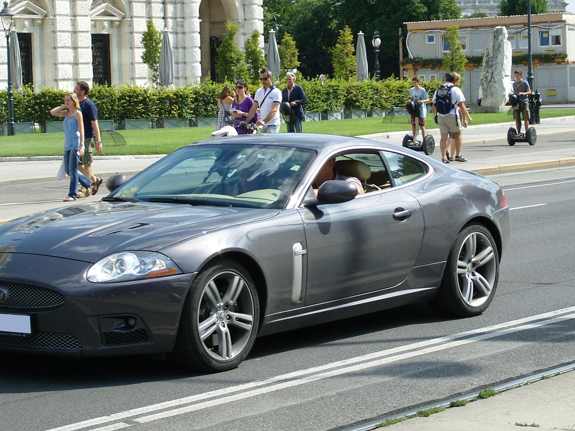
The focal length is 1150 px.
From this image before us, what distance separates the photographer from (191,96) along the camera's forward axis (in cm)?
4391

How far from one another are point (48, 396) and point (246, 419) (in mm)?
1235

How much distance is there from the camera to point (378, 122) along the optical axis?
39.5m

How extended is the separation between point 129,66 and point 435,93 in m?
32.2

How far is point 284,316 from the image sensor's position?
23.8 ft

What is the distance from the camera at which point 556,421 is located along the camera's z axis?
18.7 ft

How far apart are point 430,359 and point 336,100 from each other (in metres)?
39.5

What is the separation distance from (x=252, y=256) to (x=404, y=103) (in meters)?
42.8

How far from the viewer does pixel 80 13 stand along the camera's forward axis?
2034 inches

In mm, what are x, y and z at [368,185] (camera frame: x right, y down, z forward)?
(578, -215, 8250)

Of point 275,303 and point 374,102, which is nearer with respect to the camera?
point 275,303

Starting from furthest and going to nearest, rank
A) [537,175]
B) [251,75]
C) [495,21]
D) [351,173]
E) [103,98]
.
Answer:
1. [495,21]
2. [251,75]
3. [103,98]
4. [537,175]
5. [351,173]

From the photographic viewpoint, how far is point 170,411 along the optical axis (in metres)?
6.03

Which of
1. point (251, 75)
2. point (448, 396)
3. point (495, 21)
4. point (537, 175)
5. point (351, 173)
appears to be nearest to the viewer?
point (448, 396)

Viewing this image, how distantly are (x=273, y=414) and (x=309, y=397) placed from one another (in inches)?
15.8

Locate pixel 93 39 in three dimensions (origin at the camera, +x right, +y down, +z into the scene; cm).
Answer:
(-896, -813, 5345)

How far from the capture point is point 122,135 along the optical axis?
36004mm

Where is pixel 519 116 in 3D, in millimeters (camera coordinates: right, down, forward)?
(6396, -2723, 32015)

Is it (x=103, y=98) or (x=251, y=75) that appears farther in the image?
(x=251, y=75)

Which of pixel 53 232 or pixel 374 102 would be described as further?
pixel 374 102

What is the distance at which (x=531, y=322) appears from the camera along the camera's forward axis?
8485 mm

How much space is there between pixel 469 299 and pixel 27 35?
147 ft

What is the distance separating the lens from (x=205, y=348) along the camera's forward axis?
22.2 ft
